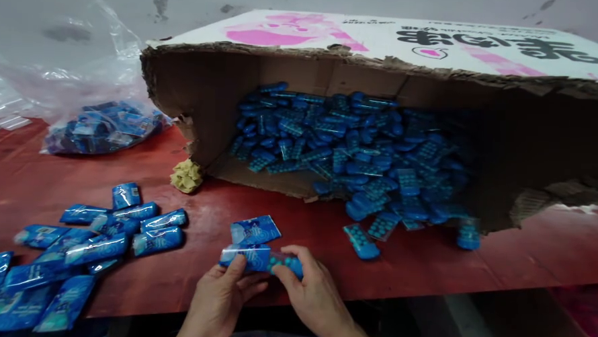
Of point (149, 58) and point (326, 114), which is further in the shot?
point (326, 114)

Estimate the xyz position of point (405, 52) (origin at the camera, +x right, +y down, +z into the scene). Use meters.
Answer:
(0.111, -0.160, 0.207)

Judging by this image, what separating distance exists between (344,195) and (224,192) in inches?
10.00

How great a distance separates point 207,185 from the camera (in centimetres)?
45.8

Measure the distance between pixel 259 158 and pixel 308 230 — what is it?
0.742ft

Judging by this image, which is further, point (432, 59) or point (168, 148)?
point (168, 148)

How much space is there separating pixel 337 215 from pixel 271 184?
0.522 ft

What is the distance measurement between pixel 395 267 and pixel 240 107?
0.498 meters

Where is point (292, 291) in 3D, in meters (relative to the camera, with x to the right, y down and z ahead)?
(-0.009, 0.195, 0.285)

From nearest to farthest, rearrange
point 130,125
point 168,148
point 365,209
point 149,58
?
point 149,58 < point 365,209 < point 130,125 < point 168,148

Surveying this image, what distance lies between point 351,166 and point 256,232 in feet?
0.825

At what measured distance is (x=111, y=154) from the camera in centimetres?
49.5

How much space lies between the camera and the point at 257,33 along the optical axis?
0.743ft

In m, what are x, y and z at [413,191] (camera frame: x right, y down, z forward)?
(0.231, 0.059, 0.459)

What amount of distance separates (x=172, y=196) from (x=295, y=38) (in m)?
0.438

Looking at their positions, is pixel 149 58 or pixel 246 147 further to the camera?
pixel 246 147

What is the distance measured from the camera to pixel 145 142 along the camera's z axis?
21.27 inches

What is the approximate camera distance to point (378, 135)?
0.498 meters

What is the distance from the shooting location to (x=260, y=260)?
314 mm

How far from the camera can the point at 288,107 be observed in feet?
1.637

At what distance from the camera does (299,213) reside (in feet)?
1.422

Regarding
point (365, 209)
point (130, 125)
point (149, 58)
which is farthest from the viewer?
point (130, 125)

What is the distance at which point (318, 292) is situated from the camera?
273 millimetres
